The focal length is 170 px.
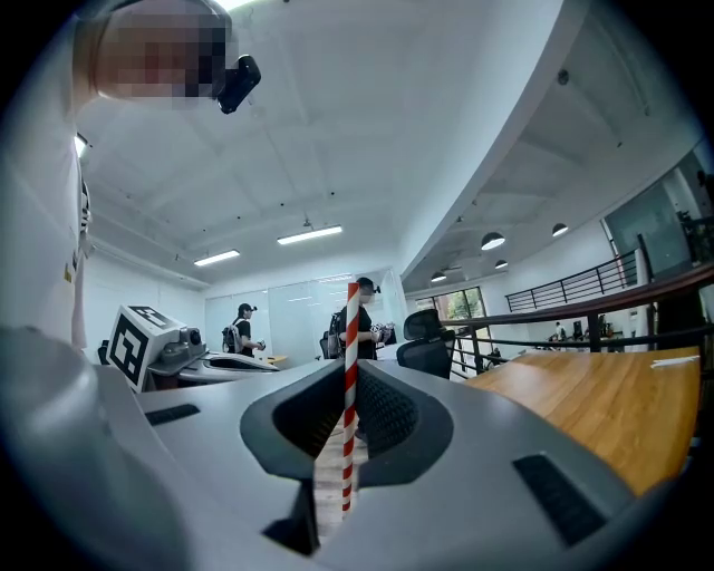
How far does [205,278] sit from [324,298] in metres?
4.00

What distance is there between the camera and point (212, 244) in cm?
379.6

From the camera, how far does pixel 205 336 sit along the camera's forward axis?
12.696 feet

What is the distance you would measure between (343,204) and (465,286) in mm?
6126

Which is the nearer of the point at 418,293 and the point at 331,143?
the point at 331,143

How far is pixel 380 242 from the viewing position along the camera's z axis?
13.983ft

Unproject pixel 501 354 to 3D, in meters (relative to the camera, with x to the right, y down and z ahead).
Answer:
(6.182, 3.068, 5.626)

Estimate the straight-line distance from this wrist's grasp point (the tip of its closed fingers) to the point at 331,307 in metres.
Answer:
4.01

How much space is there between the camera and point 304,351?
381.6cm

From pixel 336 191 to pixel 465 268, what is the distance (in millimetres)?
5256

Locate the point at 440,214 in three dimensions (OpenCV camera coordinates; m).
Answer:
(0.986, -0.815, 1.819)

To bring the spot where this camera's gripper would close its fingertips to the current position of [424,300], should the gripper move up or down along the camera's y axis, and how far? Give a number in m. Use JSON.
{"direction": "down", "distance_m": 0.675}

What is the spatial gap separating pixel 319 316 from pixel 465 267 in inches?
212.40

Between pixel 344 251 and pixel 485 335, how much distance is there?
7178 mm

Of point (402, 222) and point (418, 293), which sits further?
point (418, 293)

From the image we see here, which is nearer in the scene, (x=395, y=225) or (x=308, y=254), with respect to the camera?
(x=395, y=225)

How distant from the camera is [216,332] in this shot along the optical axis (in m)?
3.89

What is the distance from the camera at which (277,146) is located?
2043mm

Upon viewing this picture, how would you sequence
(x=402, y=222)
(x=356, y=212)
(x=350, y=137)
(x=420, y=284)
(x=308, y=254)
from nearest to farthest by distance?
(x=350, y=137) < (x=402, y=222) < (x=356, y=212) < (x=308, y=254) < (x=420, y=284)

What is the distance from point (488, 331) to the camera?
20.449 ft

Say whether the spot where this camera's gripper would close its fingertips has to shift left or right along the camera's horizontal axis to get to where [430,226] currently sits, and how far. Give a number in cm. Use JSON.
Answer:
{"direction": "right", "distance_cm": 100.6}

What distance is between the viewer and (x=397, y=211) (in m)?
3.41

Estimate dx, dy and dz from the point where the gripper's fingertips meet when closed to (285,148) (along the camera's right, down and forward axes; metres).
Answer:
(-1.128, -2.155, 2.008)

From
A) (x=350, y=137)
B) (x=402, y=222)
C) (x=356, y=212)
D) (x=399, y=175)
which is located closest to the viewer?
(x=350, y=137)

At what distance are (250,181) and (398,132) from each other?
267.7 centimetres

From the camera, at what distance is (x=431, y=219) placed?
2072mm

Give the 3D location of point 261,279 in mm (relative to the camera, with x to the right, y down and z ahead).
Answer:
(-2588, -93, 4199)
